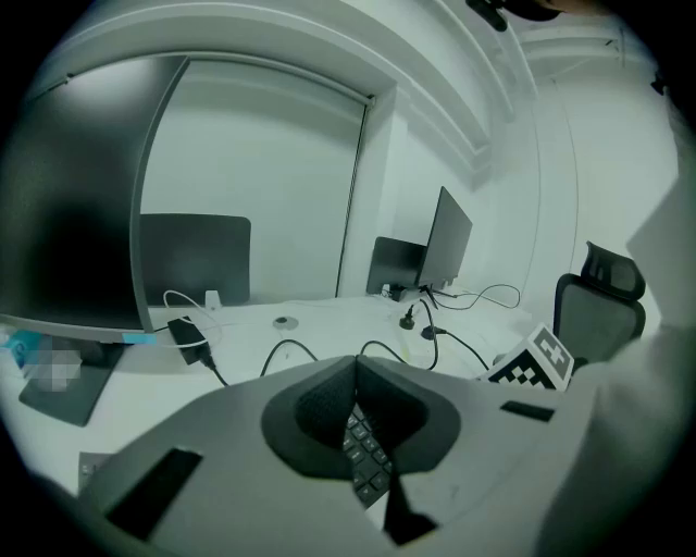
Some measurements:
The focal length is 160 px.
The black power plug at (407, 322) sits forty-one centimetres from the camera.
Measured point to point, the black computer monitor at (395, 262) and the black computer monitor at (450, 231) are twenty-eight centimetres apart.
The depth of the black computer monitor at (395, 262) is sixty-seven centimetres.
